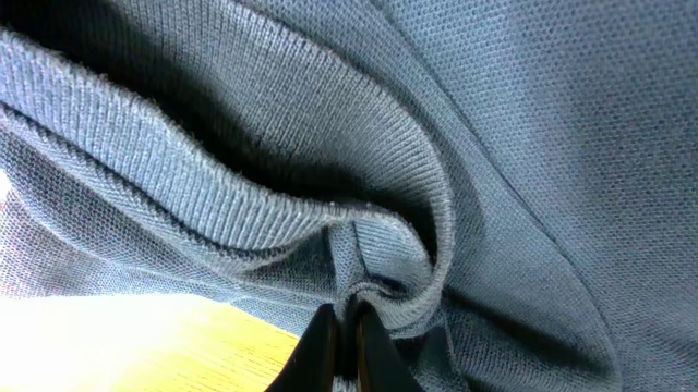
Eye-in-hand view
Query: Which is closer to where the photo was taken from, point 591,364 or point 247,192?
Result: Point 247,192.
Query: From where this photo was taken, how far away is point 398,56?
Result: Approx. 0.075 meters.
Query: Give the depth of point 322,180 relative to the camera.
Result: Approx. 0.092 meters.
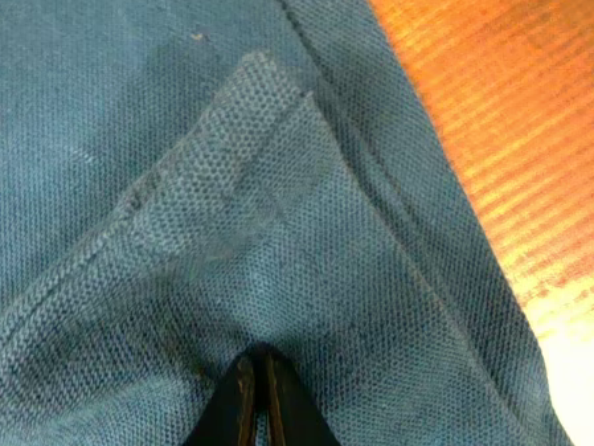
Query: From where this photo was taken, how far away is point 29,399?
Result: Approx. 0.089 meters.
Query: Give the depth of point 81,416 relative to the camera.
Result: Approx. 0.092 meters.
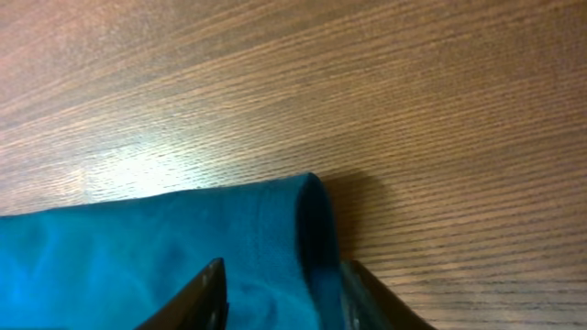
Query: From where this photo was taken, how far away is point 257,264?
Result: Approx. 0.124 meters.
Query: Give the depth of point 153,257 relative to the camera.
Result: Approx. 0.158 meters.
